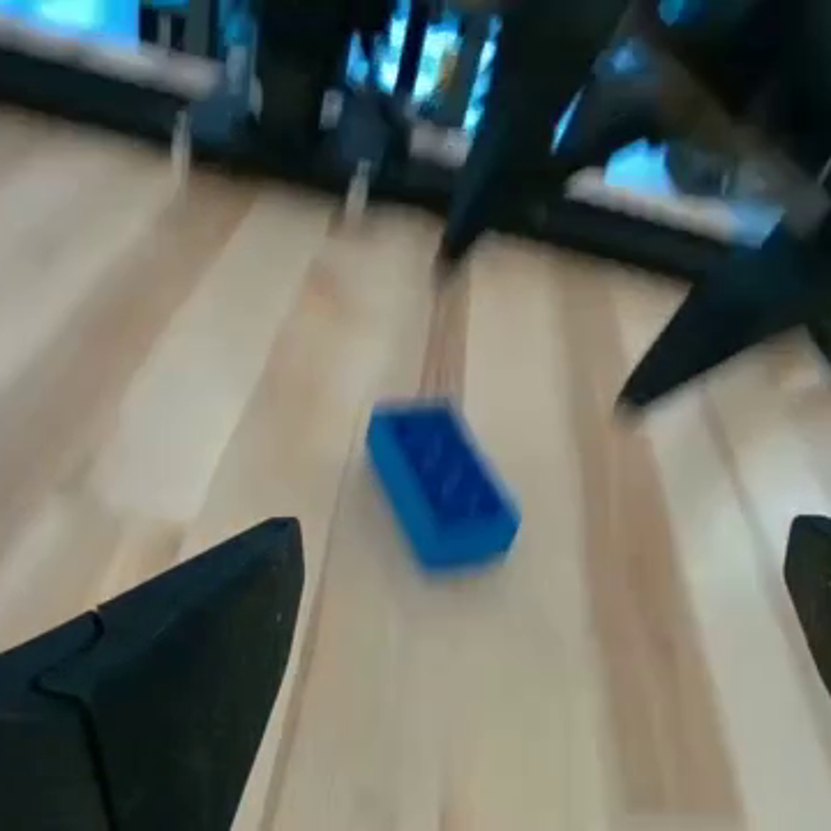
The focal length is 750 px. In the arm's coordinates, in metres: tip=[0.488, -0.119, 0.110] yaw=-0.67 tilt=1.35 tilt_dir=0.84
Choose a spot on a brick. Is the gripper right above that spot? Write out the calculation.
Brick: at (437, 483)
Going straight down, the gripper lands: below the picture
Error right in the picture ≈ -0.006 m
Error up in the picture ≈ 0.122 m
Picture right, in the arm's axes = (cos(yaw), sin(yaw)) = (cos(-0.67), sin(-0.67)) = (0.784, -0.621)
Picture up, in the arm's axes = (-sin(yaw), cos(yaw)) = (0.621, 0.784)
Move = error right · picture right + error up · picture up = -0.006 · (0.784, -0.621) + 0.122 · (0.621, 0.784) = (0.071, 0.099) m
Target = tip + move = (0.488, -0.119) + (0.071, 0.099) = (0.559, -0.020) m
Length of the move = √(0.071² + 0.099²) = 0.122 m
Lined up (within 0.02 m)? 0.122 ≥ 0.02, so no
